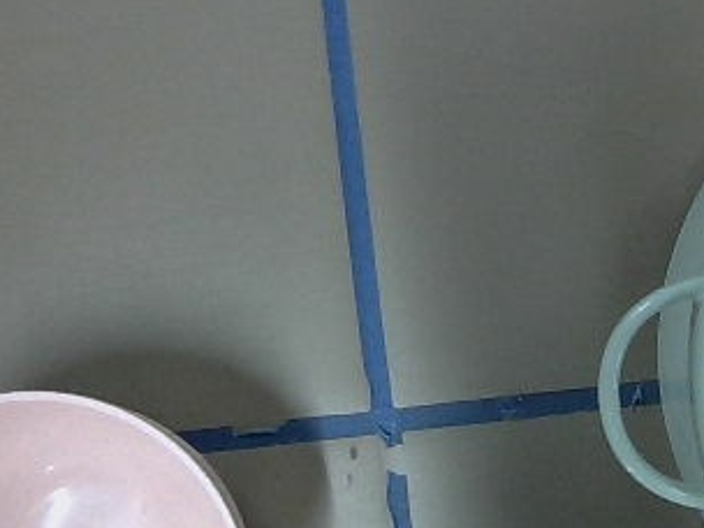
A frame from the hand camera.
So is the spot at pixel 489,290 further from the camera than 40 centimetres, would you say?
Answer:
Yes.
